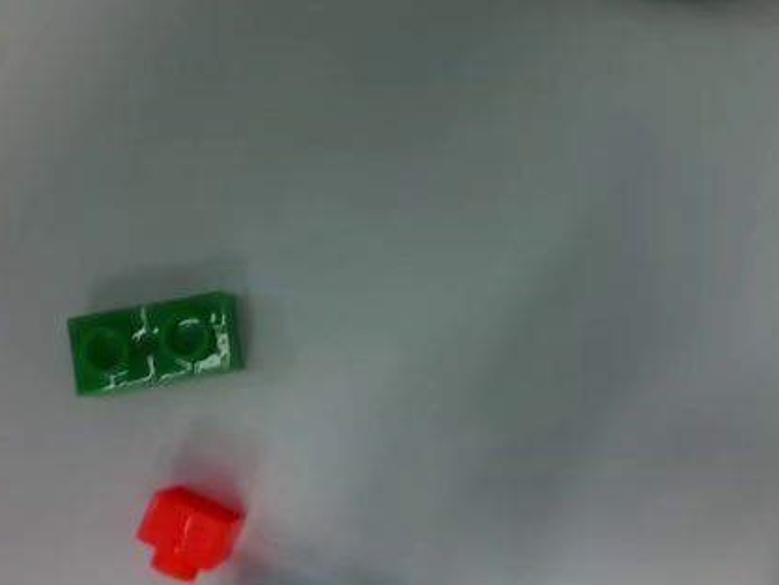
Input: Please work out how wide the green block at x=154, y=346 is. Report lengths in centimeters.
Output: Side to side, the width of the green block at x=154, y=346 is about 1.5 cm.
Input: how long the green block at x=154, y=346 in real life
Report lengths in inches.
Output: Tip to tip, the green block at x=154, y=346 measures about 1.3 in.
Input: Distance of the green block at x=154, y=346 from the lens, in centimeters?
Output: The green block at x=154, y=346 lies at roughly 21.7 cm from the camera.
